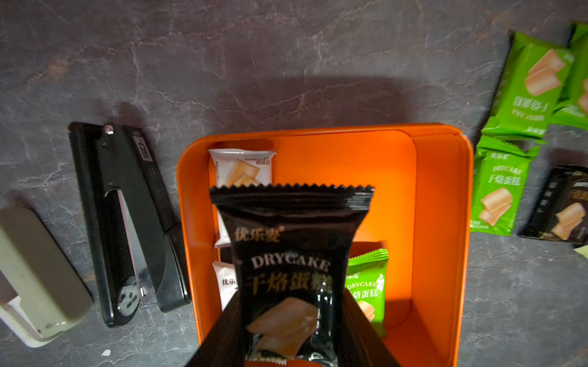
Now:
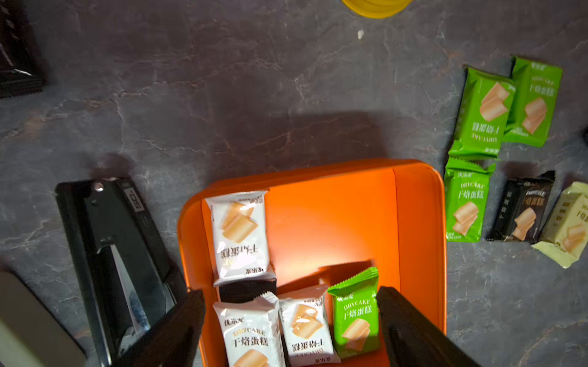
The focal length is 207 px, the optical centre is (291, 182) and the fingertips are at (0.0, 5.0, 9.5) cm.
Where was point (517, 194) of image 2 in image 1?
[563, 185]
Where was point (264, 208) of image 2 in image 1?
[270, 170]
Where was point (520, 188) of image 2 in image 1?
[568, 178]
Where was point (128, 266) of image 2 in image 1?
[132, 213]
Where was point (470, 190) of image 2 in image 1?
[504, 175]
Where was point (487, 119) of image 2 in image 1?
[533, 93]
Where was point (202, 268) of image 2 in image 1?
[203, 226]
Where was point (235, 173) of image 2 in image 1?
[243, 131]
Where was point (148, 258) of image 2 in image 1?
[152, 208]
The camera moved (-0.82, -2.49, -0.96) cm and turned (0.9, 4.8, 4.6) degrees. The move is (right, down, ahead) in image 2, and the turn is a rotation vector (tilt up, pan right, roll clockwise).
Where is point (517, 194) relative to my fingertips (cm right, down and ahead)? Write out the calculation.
Same point in image 1: (563, 185)
Lens distortion: small
With the camera's turn undone = (563, 185) rotated by (-0.9, -4.8, -4.6) degrees = (520, 169)
Disparity in y = 169 - 194 = -25 px
Pixels from centre = 169 - 182 = -13 px
Depth = (focal length * move down - pixels from centre * move ahead) / disparity = (207 * (-2.49) - (-13) * (-0.96)) / (-25) = (-515.43 - 12.48) / (-25) = -527.91 / (-25) = 21.1 cm
Right of the camera = (x - centre x) * depth / focal length = (517 - 291) * 21.1 / 207 = 23.0 cm
Down from the camera = (y - centre y) * depth / focal length = (194 - 182) * 21.1 / 207 = 1.2 cm
From the fingertips = (right, down, depth) - fingertips = (23.0, 1.2, 21.1) - (0.0, 5.0, 9.5) = (23.0, -3.8, 11.6) cm
Would closing now pinch that exact spot? no
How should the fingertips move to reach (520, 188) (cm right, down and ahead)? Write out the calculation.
Same point in image 1: (568, 178)
Lens distortion: small
With the camera's turn undone = (568, 178) rotated by (-0.9, -4.8, -4.6) degrees = (523, 162)
Disparity in y = 162 - 188 = -26 px
Pixels from centre = 162 - 182 = -20 px
Depth = (focal length * move down - pixels from centre * move ahead) / disparity = (207 * (-2.49) - (-20) * (-0.96)) / (-26) = (-515.43 - 19.2) / (-26) = -534.63 / (-26) = 20.6 cm
Right of the camera = (x - centre x) * depth / focal length = (520 - 291) * 20.6 / 207 = 22.8 cm
Down from the camera = (y - centre y) * depth / focal length = (188 - 182) * 20.6 / 207 = 0.6 cm
From the fingertips = (right, down, depth) - fingertips = (22.8, 0.6, 20.6) - (0.0, 5.0, 9.5) = (22.8, -4.4, 11.1) cm
Would closing now pinch that exact spot? no
